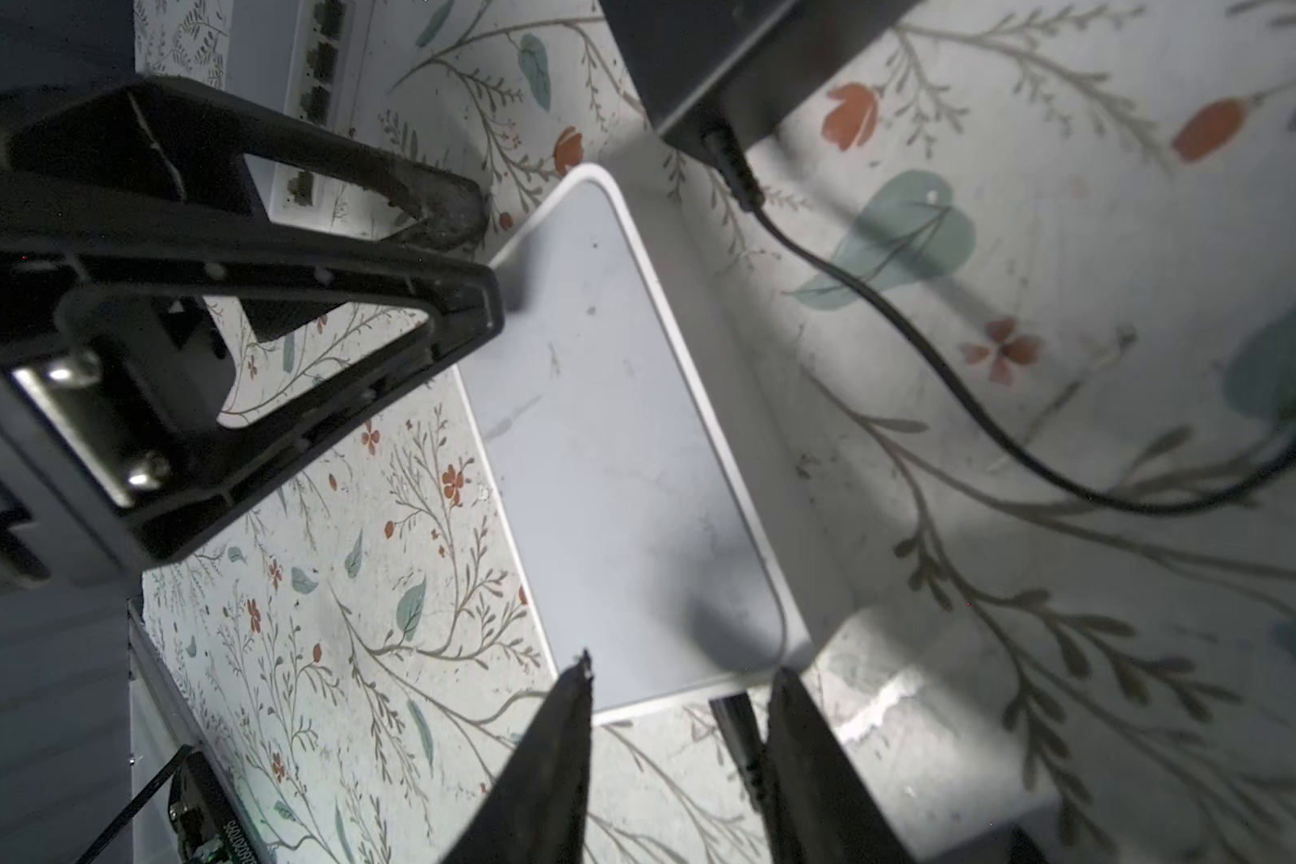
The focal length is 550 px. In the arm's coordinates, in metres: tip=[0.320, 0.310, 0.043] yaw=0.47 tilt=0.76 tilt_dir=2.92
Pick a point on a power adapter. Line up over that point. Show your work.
Power adapter: pixel (741, 3)
Where the gripper would land: (707, 669)
Error right in the picture ≈ 0.012 m
Error up in the picture ≈ 0.109 m
Picture right, in the arm's axes = (cos(yaw), sin(yaw)) = (cos(0.47), sin(0.47)) = (0.892, 0.453)
Picture up, in the arm's axes = (-sin(yaw), cos(yaw)) = (-0.453, 0.892)
Move = error right * picture right + error up * picture up = 0.012 * (0.892, 0.453) + 0.109 * (-0.453, 0.892) = (-0.039, 0.103) m
Target = tip + move = (0.320, 0.310) + (-0.039, 0.103) = (0.281, 0.413) m
Distance to move = sqrt((-0.039)^2 + 0.103^2) = 0.110 m
Already lined up (within 0.02 m)? 0.110 >= 0.02, so no
